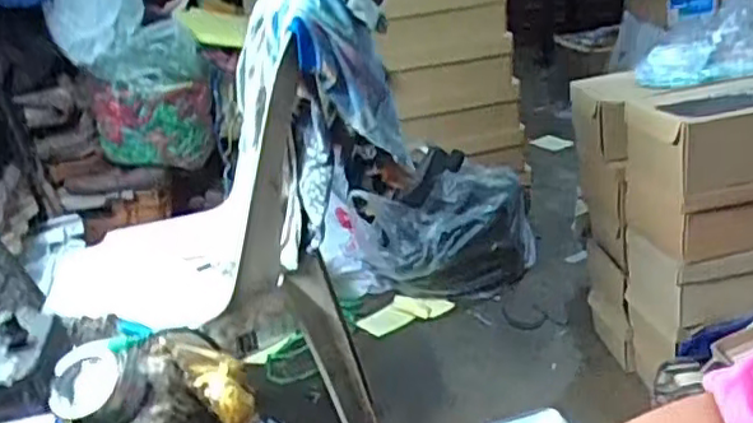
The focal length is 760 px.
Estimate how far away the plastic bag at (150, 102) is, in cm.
170.3
